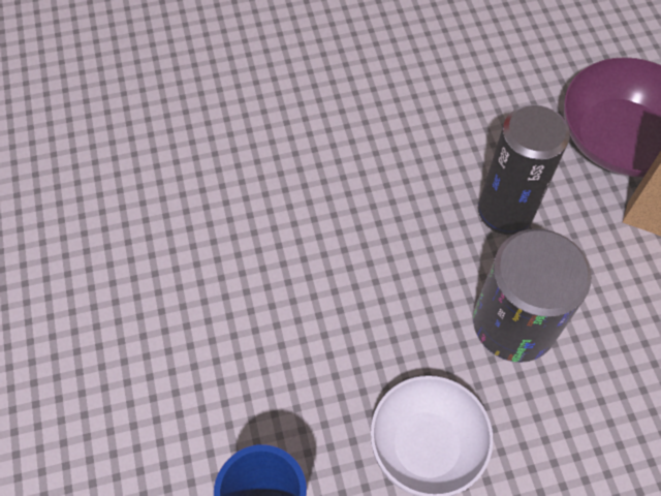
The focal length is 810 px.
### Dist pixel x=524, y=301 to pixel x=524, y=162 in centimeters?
11.7 cm

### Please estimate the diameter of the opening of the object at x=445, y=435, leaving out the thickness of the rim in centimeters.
9.1 cm

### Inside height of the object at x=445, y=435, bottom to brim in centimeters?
3.1 cm

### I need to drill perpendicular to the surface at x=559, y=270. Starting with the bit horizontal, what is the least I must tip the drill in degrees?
90 deg

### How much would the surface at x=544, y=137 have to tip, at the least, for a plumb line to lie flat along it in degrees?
90 deg

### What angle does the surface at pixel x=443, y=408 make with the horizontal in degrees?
36 deg

